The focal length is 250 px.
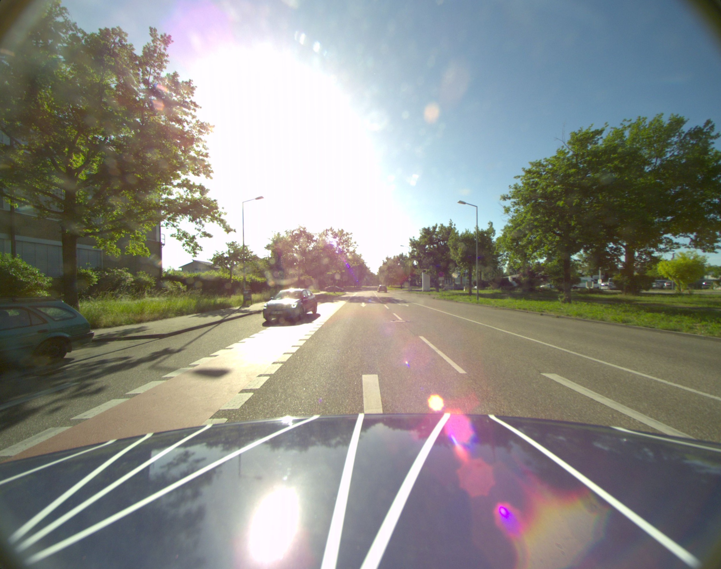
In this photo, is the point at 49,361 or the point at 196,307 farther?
the point at 196,307

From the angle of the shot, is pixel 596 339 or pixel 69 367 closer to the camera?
pixel 69 367

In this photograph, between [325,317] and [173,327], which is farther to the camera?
[325,317]

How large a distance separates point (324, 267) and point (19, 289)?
97.1 ft

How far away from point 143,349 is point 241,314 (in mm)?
7538

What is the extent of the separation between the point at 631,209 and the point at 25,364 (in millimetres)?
21500

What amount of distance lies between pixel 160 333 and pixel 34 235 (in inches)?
596

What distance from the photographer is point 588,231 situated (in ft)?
36.6

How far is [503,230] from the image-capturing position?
1835cm

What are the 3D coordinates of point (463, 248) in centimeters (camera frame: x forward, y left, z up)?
(2826, -1132, 429)

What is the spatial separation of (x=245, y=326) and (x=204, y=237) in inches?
249

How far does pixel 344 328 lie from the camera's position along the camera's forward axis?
984cm

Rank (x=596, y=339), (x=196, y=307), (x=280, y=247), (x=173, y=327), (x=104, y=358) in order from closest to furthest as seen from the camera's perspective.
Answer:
1. (x=104, y=358)
2. (x=596, y=339)
3. (x=173, y=327)
4. (x=196, y=307)
5. (x=280, y=247)

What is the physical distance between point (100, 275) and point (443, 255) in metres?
37.5

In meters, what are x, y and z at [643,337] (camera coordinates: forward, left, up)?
(8.13, -9.05, -1.63)

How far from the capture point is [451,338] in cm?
766

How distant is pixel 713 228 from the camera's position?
555 inches

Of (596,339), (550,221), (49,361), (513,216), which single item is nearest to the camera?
(49,361)

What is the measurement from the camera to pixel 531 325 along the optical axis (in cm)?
1046

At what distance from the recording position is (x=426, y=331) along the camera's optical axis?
8723 mm

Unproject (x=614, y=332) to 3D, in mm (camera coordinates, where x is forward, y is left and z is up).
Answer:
(9211, -9194, -1626)

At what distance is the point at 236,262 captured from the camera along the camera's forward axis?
21.6 m

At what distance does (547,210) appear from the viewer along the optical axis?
13211mm
